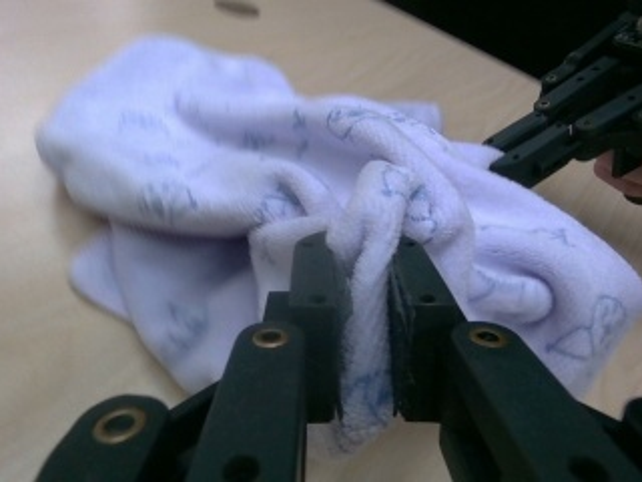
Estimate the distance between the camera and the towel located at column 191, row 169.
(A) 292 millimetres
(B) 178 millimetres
(B)
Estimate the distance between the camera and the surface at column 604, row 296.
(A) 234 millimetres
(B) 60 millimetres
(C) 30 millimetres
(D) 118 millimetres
(D)
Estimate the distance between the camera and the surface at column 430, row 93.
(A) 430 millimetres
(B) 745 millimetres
(A)
